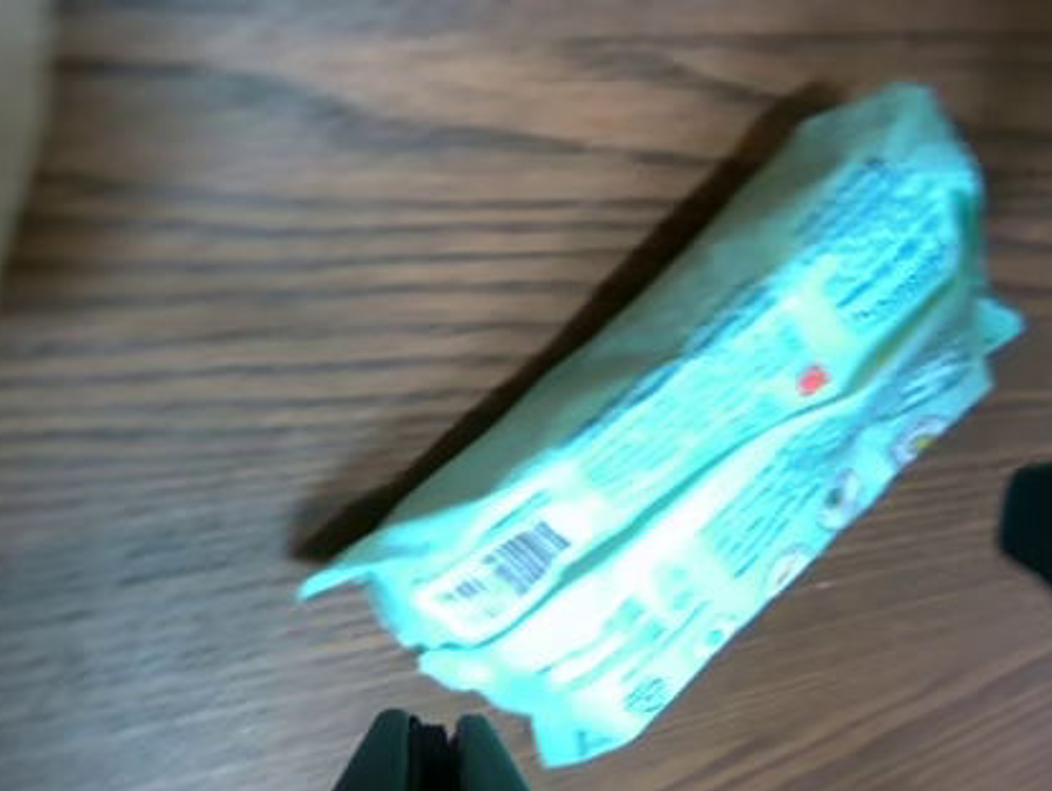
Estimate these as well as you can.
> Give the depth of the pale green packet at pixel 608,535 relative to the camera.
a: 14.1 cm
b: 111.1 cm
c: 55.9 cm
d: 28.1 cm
a
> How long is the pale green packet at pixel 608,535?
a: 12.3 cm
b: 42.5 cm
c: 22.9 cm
a
